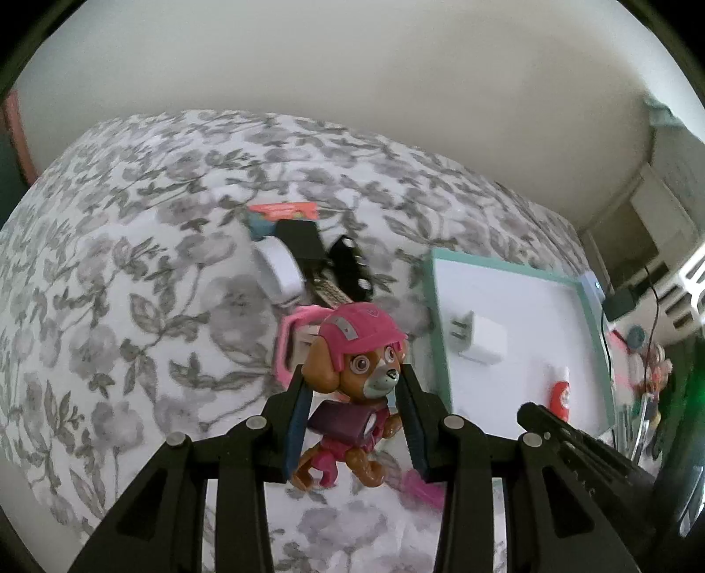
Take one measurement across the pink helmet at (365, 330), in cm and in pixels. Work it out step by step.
Real span ≈ 2.8 cm
Opposite edges: (326, 343), (393, 321)
Span in pixels = √((393 - 326)² + (343 - 321)²) = 71 px
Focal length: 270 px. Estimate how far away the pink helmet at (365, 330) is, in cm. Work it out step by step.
Distance = focal length · real span / span in pixels = 270 · 2.8 / 71 = 10.6 cm
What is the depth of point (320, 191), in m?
0.308
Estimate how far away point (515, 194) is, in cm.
44.1
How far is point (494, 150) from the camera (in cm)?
42.8
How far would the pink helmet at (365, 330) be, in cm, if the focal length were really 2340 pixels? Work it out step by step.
Distance = focal length · real span / span in pixels = 2340 · 2.8 / 71 = 92.3 cm
